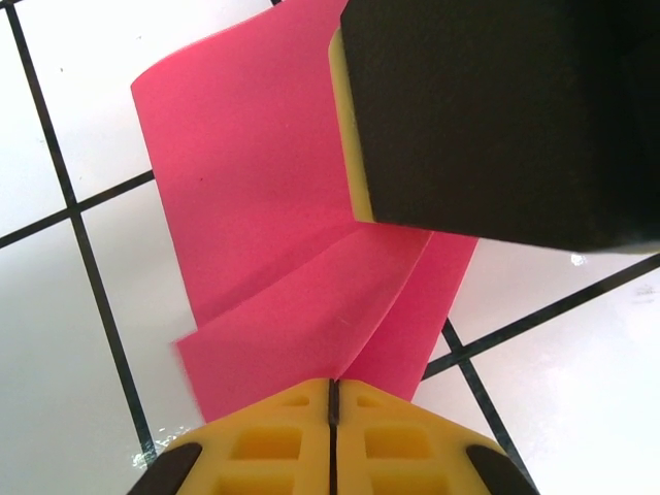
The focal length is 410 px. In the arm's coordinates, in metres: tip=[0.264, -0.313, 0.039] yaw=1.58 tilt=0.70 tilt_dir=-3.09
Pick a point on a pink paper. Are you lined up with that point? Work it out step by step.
Pink paper: at (294, 283)
Spot straight below the gripper: (337, 386)
Error right in the picture ~ -0.014 m
Error up in the picture ~ 0.032 m
Picture right, in the arm's axes = (cos(yaw), sin(yaw)) = (cos(1.58), sin(1.58)) = (-0.009, 1.000)
Picture up, in the arm's axes = (-sin(yaw), cos(yaw)) = (-1.000, -0.009)
Move = error right * picture right + error up * picture up = -0.014 * (-0.009, 1.000) + 0.032 * (-1.000, -0.009) = (-0.032, -0.014) m
Target = tip + move = (0.264, -0.313) + (-0.032, -0.014) = (0.232, -0.327) m
Distance to move = sqrt((-0.032)**2 + (-0.014)**2) = 0.035 m
Lined up (within 0.02 m)? 0.035 >= 0.02, so no
